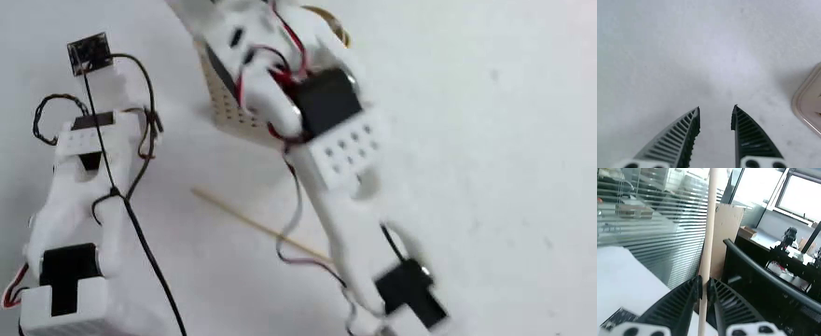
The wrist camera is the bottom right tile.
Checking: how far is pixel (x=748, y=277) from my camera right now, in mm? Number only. 590
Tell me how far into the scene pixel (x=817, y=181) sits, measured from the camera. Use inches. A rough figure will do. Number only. 68
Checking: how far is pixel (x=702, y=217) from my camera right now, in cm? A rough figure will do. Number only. 112
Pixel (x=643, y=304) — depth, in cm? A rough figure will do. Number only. 48
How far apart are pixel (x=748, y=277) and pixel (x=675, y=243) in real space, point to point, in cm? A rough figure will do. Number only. 60
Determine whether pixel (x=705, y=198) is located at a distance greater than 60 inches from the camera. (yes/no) no
